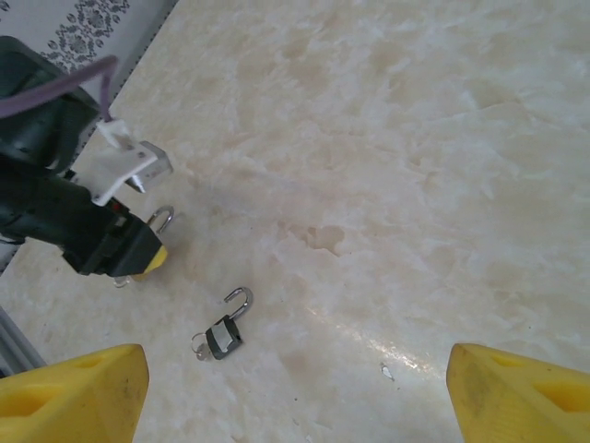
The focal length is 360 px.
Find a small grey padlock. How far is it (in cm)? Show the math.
Pixel: (222, 336)
Edges: (202, 359), (252, 297)
Apparent span = √((252 - 202)² + (359 - 297)²) = 80 px
Real span ≈ 7.7 cm
Depth = focal length · real span / apparent span = 360 · 7.7 / 80 = 34.6 cm
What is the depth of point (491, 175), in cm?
29.8
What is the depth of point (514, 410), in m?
0.068
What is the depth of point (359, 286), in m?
0.312
